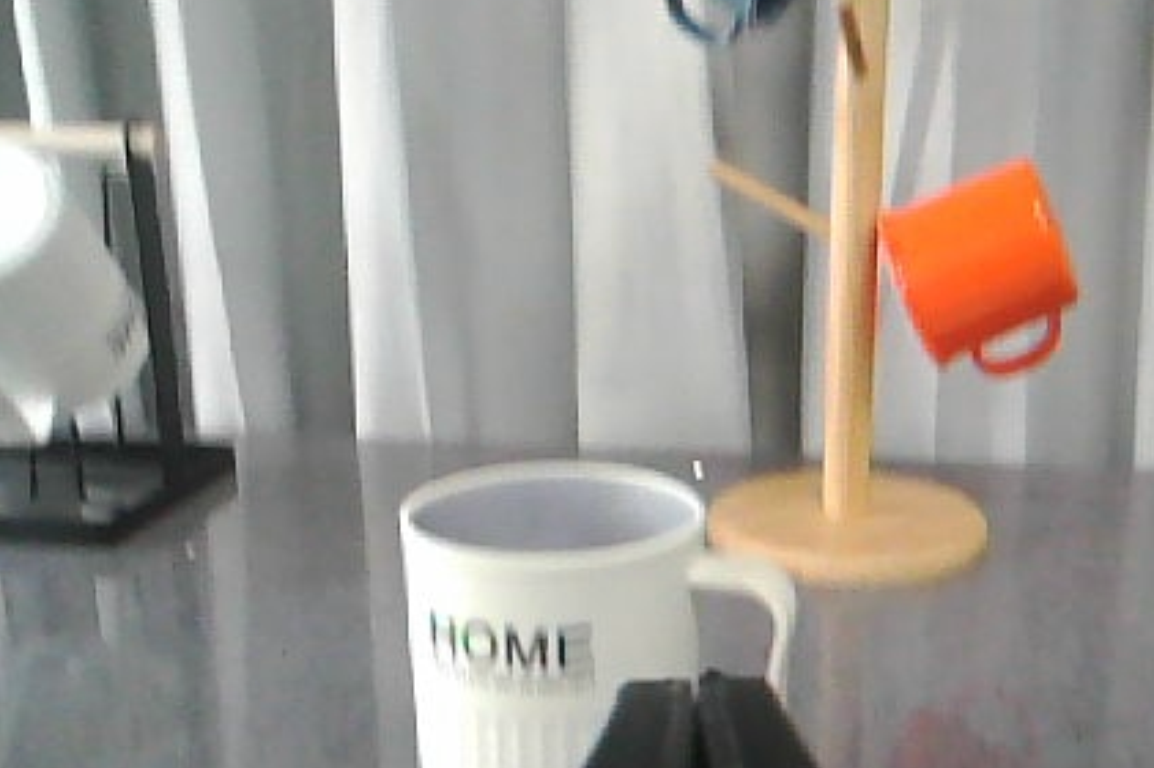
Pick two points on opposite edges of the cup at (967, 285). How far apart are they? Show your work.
True size ~ 7.0 cm
Endpoints: (907, 309), (1065, 247)
Size in the image = sqrt((1065 - 907)**2 + (309 - 247)**2) = 170 px
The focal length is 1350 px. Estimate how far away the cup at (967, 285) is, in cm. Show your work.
Depth = focal length * true size / size in the image = 1350 * 7.0 / 170 = 55.6 cm
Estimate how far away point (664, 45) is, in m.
0.727
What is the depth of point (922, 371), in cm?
75.0
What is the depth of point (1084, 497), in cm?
69.4
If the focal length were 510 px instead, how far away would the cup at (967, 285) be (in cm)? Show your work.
Depth = focal length * true size / size in the image = 510 * 7.0 / 170 = 21.0 cm
